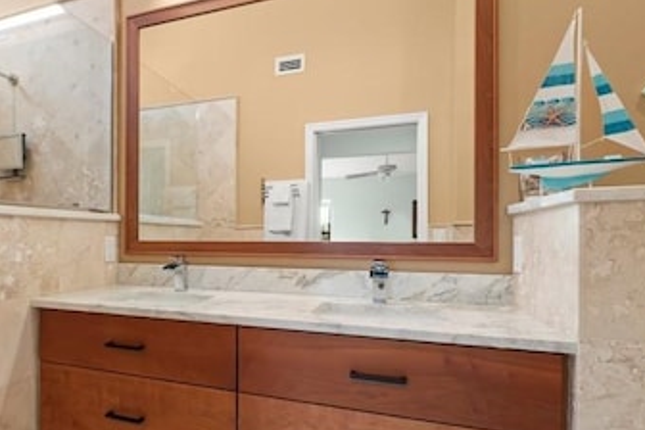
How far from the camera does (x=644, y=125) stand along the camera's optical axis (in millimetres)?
1595

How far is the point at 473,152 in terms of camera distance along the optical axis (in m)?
1.65

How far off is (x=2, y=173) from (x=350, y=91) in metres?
1.51

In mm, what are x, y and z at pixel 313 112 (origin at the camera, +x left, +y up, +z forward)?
(65, 391, 1744)

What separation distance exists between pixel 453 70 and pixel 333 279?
32.7 inches

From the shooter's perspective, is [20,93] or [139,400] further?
[20,93]

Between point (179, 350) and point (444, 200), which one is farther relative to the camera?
point (444, 200)

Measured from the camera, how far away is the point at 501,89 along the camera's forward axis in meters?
1.66

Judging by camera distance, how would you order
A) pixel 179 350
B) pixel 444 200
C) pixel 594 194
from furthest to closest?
pixel 444 200, pixel 179 350, pixel 594 194

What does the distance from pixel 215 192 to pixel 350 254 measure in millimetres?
615

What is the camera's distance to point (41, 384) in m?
1.35

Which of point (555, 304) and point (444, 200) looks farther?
point (444, 200)

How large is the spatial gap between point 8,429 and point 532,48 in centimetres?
212

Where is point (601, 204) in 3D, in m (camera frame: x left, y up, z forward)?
(-0.52, 0.02, 1.05)

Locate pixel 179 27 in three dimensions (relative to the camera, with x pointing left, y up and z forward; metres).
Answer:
(0.65, 0.83, 1.87)

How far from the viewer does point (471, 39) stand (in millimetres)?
1669

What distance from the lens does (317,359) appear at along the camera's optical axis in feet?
3.87

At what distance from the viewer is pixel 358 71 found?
67.9 inches

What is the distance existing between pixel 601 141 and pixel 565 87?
28 centimetres

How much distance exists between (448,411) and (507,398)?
127mm

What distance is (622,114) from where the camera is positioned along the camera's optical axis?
136 cm

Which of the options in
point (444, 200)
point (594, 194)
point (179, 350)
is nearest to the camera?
point (594, 194)

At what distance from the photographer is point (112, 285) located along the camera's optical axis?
5.95 ft
